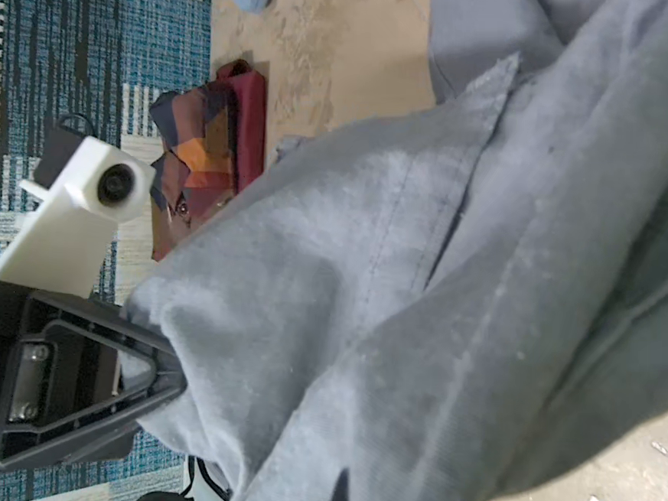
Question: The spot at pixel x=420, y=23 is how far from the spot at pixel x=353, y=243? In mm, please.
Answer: 208 mm

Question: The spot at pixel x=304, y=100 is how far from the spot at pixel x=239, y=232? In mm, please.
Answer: 307 mm

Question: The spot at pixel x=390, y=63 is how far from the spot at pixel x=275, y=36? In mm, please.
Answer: 218 mm

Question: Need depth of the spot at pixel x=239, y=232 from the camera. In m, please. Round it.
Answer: 0.22 m

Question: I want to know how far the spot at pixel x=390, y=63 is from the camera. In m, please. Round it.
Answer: 0.38 m

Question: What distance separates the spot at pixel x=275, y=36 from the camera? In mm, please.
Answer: 549 mm

